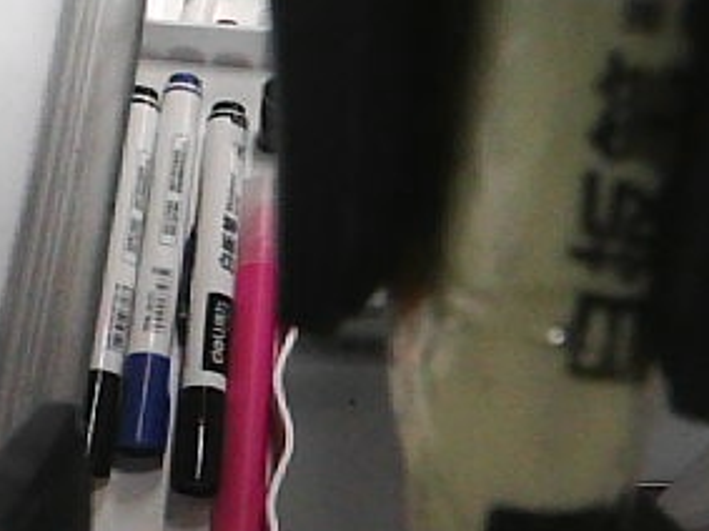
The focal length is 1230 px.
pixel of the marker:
column 592, row 93
